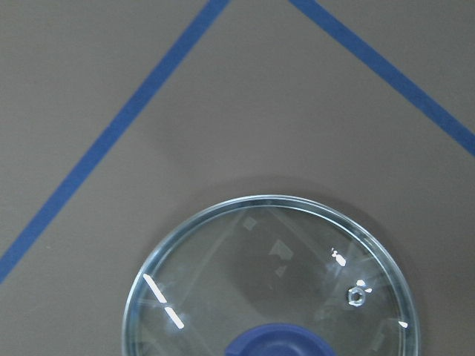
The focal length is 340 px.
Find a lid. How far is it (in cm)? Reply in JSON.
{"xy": [264, 274], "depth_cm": 21.1}
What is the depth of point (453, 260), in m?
0.208
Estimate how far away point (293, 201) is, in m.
0.207
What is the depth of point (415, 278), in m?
0.209
